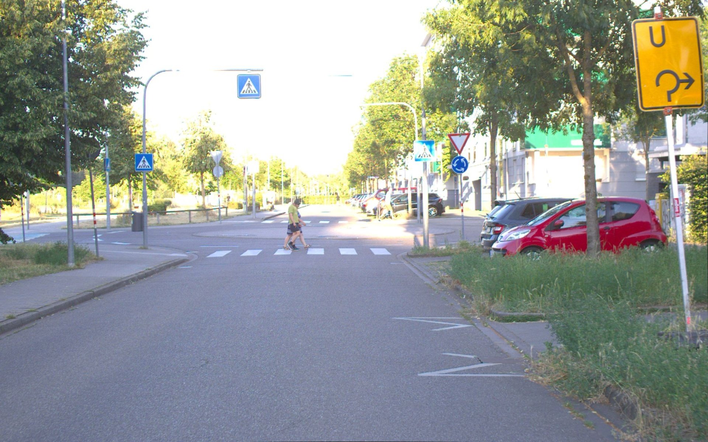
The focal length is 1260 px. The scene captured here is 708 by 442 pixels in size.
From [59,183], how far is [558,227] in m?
11.8

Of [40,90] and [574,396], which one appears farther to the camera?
[40,90]

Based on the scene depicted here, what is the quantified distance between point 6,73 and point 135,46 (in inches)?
120

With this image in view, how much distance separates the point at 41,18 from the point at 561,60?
11.1 m

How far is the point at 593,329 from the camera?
10382 millimetres

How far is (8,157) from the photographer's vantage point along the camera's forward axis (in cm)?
2799

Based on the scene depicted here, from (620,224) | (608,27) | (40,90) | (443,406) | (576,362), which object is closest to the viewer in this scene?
(443,406)

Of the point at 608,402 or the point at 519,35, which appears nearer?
the point at 608,402

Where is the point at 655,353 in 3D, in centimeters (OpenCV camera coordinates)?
(212, 95, 884)

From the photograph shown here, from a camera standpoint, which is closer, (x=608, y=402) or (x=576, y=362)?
(x=608, y=402)

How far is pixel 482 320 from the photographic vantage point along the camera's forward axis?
52.3ft

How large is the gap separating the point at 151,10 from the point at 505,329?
16.2m

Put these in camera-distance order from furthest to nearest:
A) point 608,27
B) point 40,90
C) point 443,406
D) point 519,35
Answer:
1. point 40,90
2. point 519,35
3. point 608,27
4. point 443,406

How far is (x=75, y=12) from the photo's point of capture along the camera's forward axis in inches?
1119

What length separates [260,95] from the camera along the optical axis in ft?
141

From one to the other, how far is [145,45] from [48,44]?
2811mm

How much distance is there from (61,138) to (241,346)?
1829 cm

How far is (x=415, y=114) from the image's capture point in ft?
239

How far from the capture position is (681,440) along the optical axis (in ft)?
24.3

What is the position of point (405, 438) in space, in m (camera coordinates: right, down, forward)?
(0.34, 1.39, 7.96)

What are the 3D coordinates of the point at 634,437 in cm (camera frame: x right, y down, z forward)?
(181, 140, 808)

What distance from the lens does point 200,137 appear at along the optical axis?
73.6 meters

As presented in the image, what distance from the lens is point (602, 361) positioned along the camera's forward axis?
967 cm
